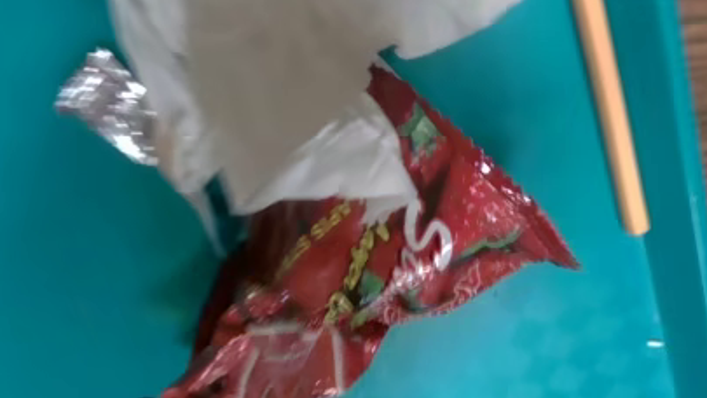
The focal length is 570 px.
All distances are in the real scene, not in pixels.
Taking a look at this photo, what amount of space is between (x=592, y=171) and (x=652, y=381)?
0.10 meters

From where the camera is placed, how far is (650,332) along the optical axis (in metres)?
0.20

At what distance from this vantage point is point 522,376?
20.7 cm

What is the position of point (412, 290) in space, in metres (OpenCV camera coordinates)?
(0.014, 0.021, 0.129)

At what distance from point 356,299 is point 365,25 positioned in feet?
0.20

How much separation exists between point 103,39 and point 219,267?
7.5cm

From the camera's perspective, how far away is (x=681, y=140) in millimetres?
153

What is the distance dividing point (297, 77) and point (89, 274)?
0.12 metres

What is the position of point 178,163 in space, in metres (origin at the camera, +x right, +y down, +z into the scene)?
(-0.048, -0.010, 0.163)

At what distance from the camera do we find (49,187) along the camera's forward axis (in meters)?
0.18

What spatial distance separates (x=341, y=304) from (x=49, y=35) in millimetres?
107

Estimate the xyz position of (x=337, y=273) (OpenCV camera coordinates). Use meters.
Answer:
(-0.003, 0.017, 0.132)

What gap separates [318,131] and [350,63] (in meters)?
0.01

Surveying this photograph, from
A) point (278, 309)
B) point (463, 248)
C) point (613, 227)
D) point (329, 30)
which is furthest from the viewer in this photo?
point (613, 227)

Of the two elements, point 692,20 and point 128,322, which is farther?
point 128,322

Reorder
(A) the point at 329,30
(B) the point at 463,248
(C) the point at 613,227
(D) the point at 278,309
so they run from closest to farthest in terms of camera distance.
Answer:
1. (A) the point at 329,30
2. (B) the point at 463,248
3. (D) the point at 278,309
4. (C) the point at 613,227

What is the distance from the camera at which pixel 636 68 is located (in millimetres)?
152

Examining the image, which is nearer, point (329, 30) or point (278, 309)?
point (329, 30)

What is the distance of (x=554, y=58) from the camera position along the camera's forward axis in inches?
6.26

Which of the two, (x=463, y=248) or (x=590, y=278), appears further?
(x=590, y=278)

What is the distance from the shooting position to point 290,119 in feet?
0.34

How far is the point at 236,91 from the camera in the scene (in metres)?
0.10

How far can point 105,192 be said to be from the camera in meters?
0.18
